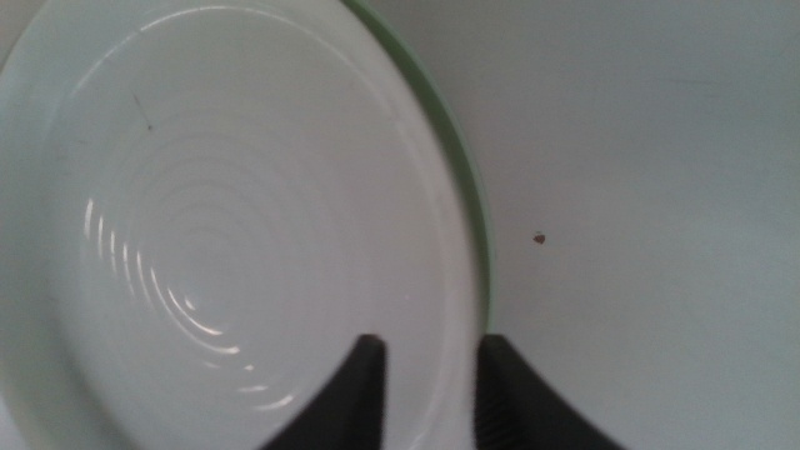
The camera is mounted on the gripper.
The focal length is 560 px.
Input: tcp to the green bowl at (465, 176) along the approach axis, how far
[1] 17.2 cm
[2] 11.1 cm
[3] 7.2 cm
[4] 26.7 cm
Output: 3
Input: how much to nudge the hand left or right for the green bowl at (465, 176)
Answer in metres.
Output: 0.014 m right.
